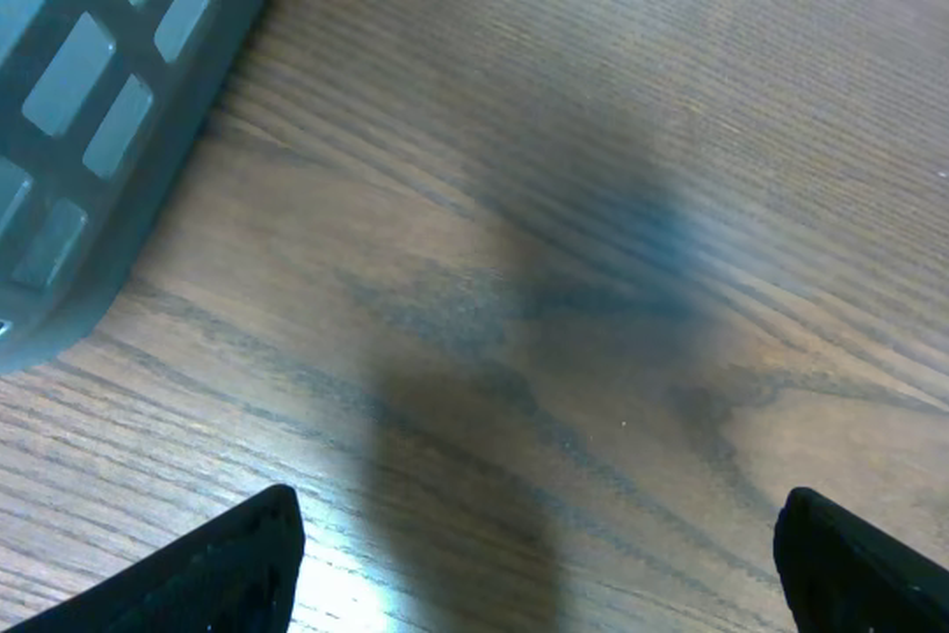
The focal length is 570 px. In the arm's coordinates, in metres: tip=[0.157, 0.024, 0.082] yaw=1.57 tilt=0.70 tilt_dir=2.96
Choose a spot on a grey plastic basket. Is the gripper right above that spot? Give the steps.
Grey plastic basket: pixel (95, 71)
Where the gripper would land: (488, 487)
Error right in the picture ≈ -0.099 m
Error up in the picture ≈ 0.096 m
Picture right, in the arm's axes = (cos(yaw), sin(yaw)) = (cos(1.57), sin(1.57)) = (0.001, 1.000)
Picture up, in the arm's axes = (-sin(yaw), cos(yaw)) = (-1.000, 0.001)
Move = error right · picture right + error up · picture up = -0.099 · (0.001, 1.000) + 0.096 · (-1.000, 0.001) = (-0.096, -0.099) m
New position = tip + move = (0.157, 0.024) + (-0.096, -0.099) = (0.061, -0.075) m
Length of the move = √((-0.096)² + (-0.099)²) = 0.138 m
Lined up (within 0.02 m)? 0.138 ≥ 0.02, so no
